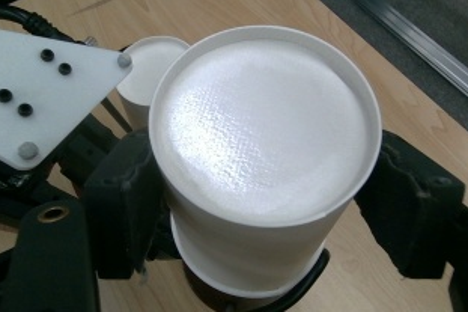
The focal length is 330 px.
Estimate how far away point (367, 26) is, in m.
1.292
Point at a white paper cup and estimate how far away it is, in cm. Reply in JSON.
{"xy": [265, 128], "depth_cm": 8.3}
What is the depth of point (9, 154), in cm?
10.1
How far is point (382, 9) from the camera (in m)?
1.322
